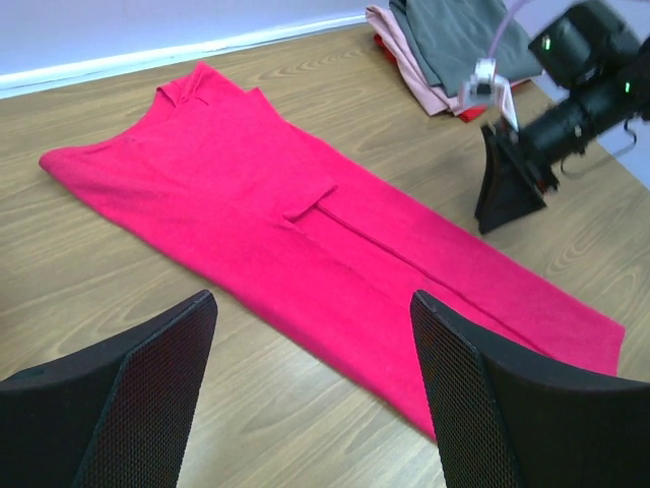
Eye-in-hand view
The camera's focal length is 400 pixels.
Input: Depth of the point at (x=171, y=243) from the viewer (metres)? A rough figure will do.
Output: 0.41 metres.
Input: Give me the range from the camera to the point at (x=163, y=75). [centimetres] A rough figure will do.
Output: 53 centimetres.
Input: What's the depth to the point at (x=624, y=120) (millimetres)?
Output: 402 millimetres.
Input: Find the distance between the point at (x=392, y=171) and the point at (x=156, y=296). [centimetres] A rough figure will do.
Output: 34 centimetres.
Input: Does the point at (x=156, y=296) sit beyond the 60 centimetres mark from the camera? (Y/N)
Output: N.
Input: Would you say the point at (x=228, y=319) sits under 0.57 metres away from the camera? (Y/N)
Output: Y.
